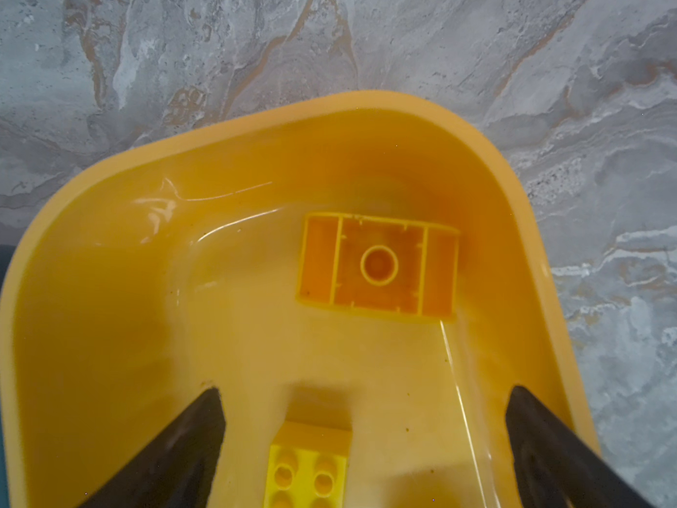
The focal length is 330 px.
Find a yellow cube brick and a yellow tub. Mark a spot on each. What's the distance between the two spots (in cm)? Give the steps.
Yellow cube brick: pixel (309, 452), depth ≈ 13.1 cm
Yellow tub: pixel (150, 306), depth ≈ 14.6 cm
Offset across the image ≈ 8.9 cm
Depth offset = 14.6 - 13.1 = 1.5 cm
Distance = sqrt(offset across the image^2 + depth offset^2) = sqrt(8.9^2 + 1.5^2) = 9.0 cm
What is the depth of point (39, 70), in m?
0.179
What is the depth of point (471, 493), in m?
0.146
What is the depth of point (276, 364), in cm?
15.4
